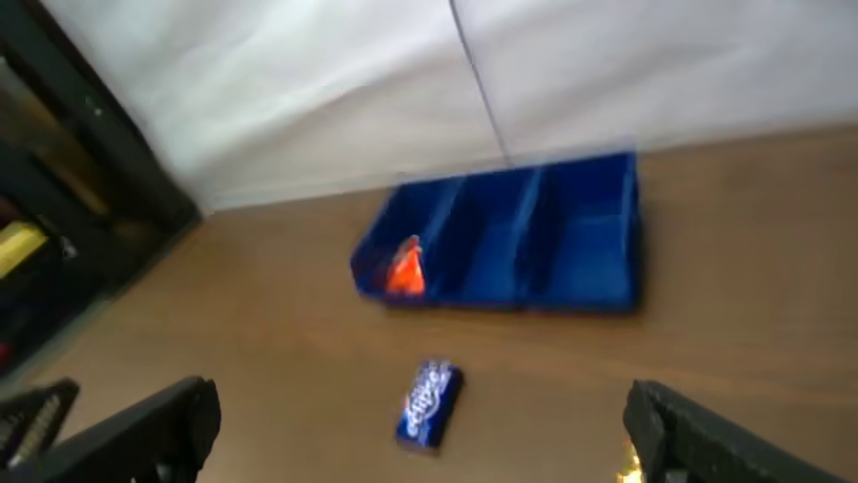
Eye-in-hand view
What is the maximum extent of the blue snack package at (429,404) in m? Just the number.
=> 0.081
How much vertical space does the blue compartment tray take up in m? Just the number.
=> 0.085
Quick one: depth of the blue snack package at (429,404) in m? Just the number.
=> 0.381
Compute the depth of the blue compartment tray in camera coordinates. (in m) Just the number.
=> 0.496
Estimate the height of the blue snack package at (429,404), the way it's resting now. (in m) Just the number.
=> 0.028
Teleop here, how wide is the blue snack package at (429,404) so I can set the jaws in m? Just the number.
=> 0.043
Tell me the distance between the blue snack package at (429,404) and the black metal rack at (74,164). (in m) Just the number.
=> 1.031
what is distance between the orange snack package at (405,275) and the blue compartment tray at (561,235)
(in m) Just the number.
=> 0.185
